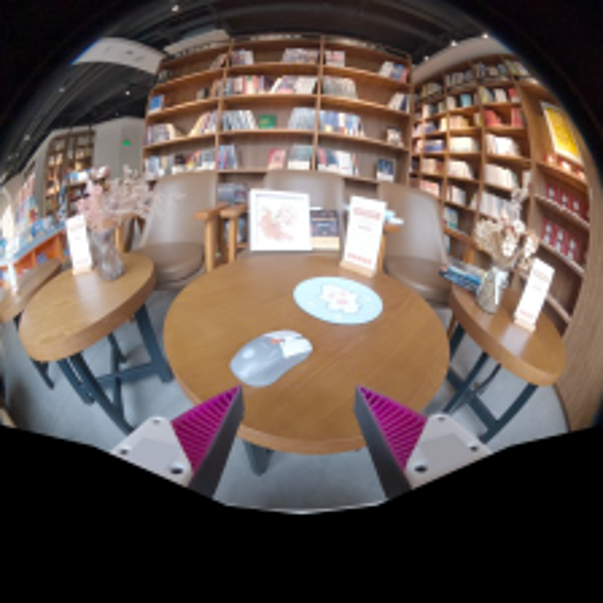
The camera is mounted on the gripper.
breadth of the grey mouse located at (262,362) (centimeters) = 6
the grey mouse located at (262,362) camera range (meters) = 0.30
